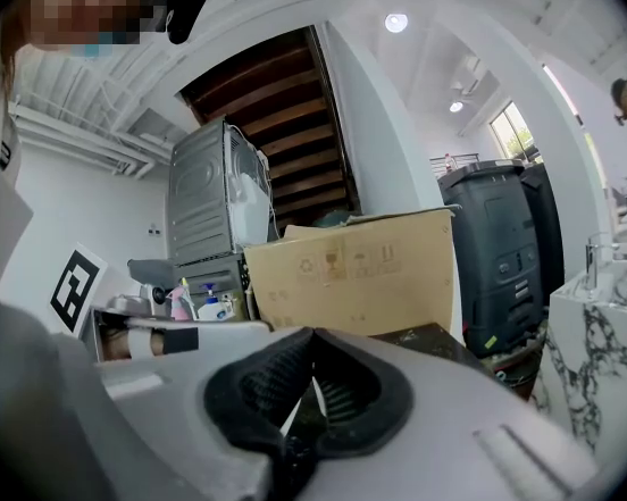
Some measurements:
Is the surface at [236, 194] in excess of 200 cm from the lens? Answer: No
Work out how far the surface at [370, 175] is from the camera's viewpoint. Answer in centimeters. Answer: 121 cm, roughly.
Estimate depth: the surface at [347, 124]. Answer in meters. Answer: The depth is 1.56 m.
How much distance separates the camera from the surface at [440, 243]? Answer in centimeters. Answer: That's 33 cm.
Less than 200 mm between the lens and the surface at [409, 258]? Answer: No
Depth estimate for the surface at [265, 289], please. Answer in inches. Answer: It's 17 in away.
